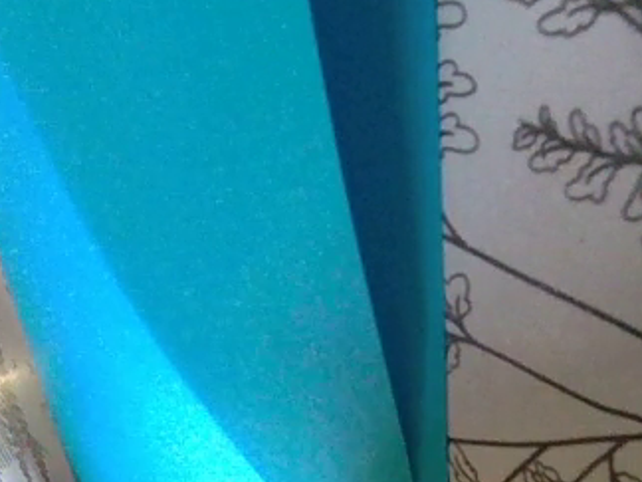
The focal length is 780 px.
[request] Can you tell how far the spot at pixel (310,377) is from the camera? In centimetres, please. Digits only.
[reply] 8.1
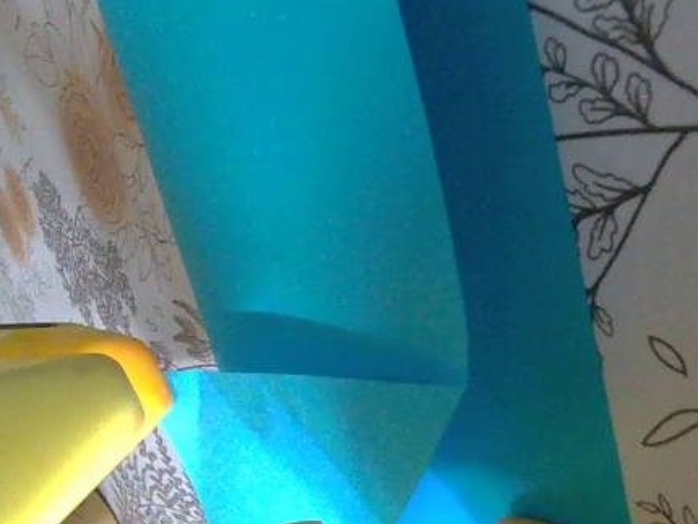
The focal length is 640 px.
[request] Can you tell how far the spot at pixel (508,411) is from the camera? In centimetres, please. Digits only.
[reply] 8.2
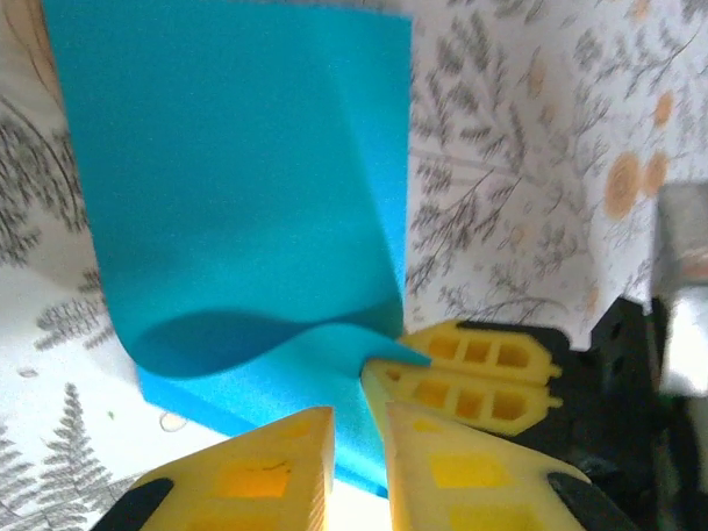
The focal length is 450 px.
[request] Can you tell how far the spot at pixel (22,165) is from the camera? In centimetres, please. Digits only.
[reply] 9.8
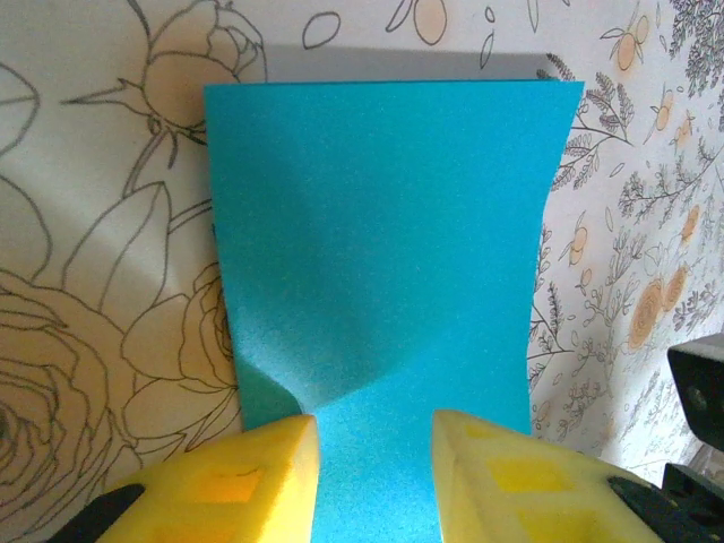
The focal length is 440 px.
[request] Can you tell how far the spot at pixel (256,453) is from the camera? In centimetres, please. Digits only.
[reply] 7.3
